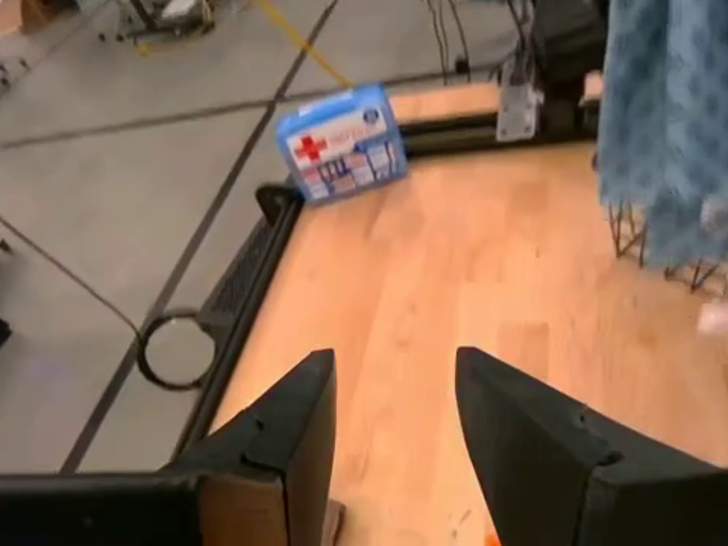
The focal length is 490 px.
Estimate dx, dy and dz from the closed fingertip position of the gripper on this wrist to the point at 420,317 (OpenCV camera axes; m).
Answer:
(0.056, 0.031, 0.448)

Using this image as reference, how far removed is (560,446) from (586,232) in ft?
1.817

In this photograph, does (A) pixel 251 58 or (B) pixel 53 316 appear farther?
(A) pixel 251 58

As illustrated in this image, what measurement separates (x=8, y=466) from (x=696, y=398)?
215.4 centimetres

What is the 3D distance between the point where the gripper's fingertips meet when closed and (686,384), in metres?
0.426

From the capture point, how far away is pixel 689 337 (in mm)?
454

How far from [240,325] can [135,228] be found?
7.194 ft

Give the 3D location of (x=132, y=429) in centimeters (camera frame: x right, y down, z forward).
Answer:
(-81.0, 54.9, 167.9)

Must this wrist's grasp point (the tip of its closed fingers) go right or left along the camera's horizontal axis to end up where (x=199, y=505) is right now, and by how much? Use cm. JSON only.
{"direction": "left", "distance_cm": 1.9}

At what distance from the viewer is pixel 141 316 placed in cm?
206.2

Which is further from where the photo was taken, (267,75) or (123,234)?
(267,75)

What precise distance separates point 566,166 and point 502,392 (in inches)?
24.76

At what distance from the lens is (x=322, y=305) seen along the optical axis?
24.13 inches

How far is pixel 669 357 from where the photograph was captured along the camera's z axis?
44.8cm

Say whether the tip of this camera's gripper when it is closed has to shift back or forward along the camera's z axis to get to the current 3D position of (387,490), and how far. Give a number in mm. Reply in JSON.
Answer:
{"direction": "forward", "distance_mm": 336}

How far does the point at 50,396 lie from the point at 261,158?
1.468m

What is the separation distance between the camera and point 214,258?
7.074ft

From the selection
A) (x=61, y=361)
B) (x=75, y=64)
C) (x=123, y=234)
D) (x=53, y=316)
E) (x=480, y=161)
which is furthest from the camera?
(x=75, y=64)

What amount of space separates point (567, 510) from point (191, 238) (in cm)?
240.7

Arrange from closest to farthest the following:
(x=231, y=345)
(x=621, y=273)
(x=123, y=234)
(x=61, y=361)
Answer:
(x=621, y=273), (x=231, y=345), (x=61, y=361), (x=123, y=234)

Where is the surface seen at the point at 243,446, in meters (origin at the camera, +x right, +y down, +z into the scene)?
(-0.016, 0.022, 0.062)

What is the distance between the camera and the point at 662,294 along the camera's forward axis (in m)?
0.489

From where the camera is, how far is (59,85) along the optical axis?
4.425m

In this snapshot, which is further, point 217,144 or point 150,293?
point 217,144

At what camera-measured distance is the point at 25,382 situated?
2010mm

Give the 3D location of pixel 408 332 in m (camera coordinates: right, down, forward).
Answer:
(0.049, 0.067, 0.549)

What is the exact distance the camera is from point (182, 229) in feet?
7.807
